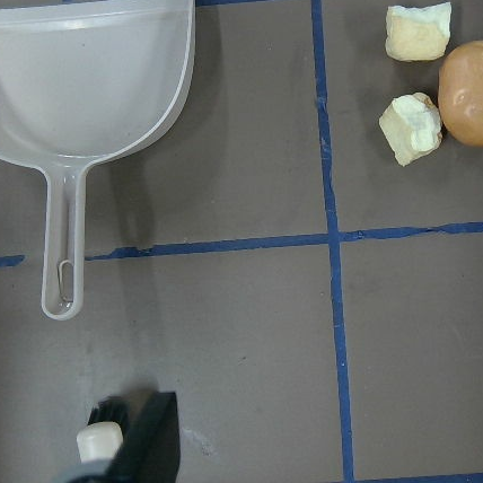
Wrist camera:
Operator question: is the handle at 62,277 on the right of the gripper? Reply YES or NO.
NO
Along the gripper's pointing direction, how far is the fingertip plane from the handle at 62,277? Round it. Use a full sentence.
Projected onto the approach axis, the distance from the fingertips to the handle at 62,277 comes to 28 cm.
